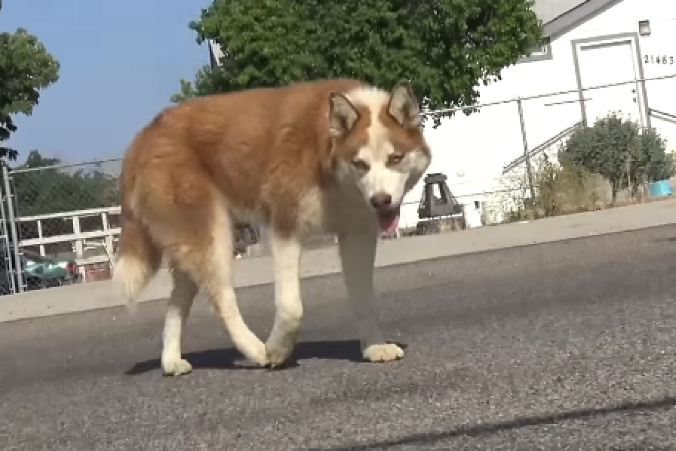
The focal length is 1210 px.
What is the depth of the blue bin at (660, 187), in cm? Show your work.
Opposite edges: (648, 191), (675, 186)
Real size ≈ 43.0 cm
Apparent size = √((675 - 648)² + (191 - 186)²) = 27 px
Depth = focal length × real size / apparent size = 1210 × 43.0 / 27 = 1927.0 cm
